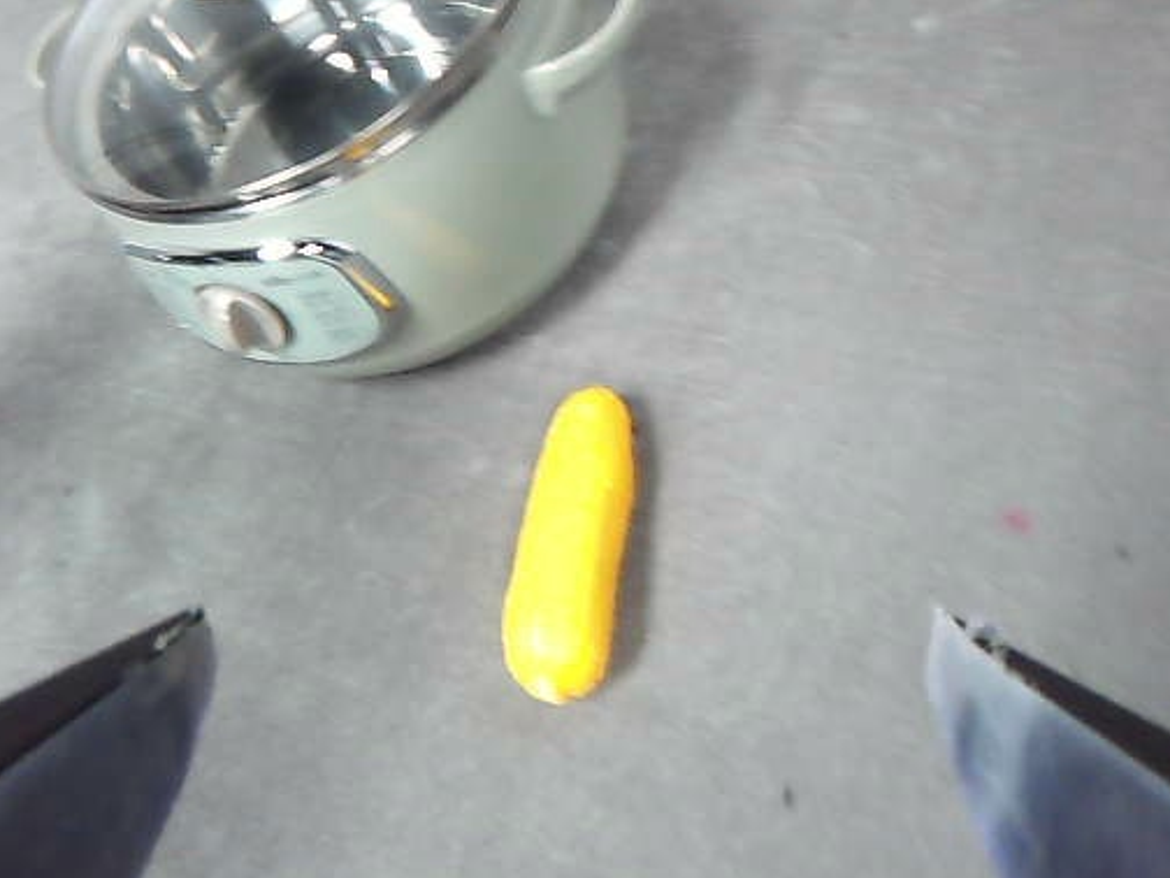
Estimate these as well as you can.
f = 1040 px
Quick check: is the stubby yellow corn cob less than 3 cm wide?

no

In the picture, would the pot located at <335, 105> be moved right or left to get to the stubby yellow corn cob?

right

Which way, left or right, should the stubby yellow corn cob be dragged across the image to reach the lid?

left

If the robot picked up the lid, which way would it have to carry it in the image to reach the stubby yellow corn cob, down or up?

down

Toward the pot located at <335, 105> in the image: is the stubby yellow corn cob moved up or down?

up

